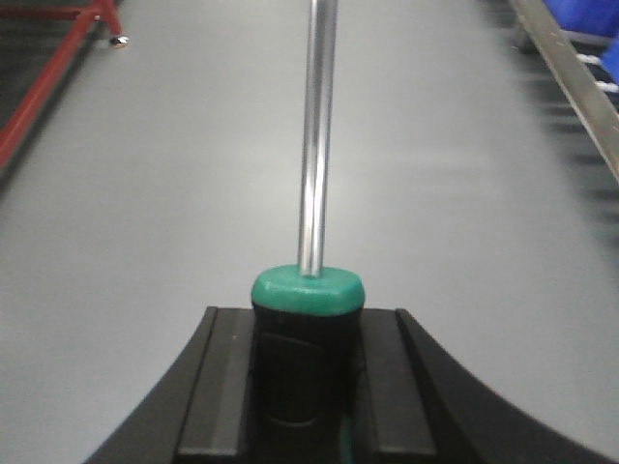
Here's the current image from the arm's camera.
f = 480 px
* **the spot at pixel [182, 257] depth (from camera):** 1.4 meters.
* **the spot at pixel [489, 310] depth estimate:** 1.3 meters.
* **depth margin the spot at pixel [112, 110] over the spot at pixel [600, 395]:** 0.7 meters.
* **the spot at pixel [330, 211] depth estimate:** 1.5 meters.
* **deeper of the spot at pixel [322, 189] and the spot at pixel [211, 68]:** The spot at pixel [211, 68].
